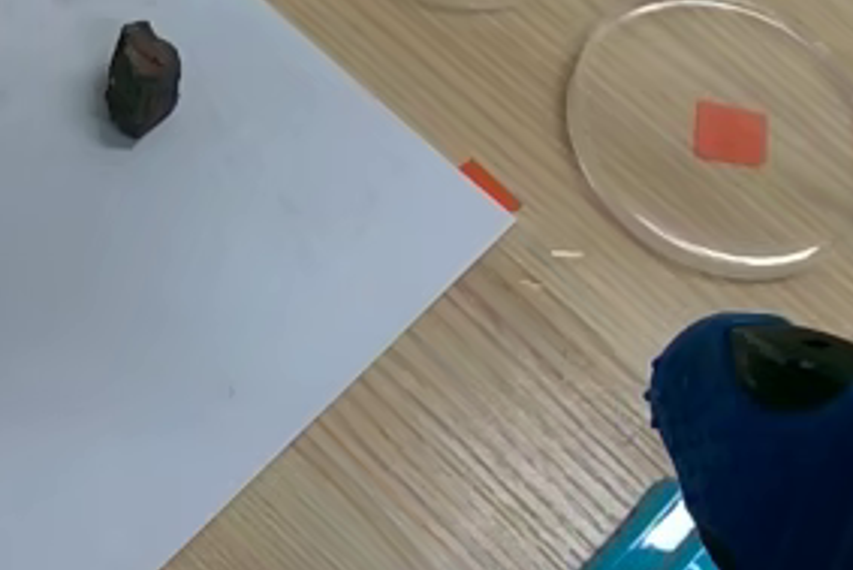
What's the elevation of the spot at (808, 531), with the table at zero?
7.3 in
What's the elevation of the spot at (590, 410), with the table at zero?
0.0 in
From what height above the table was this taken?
10.6 in
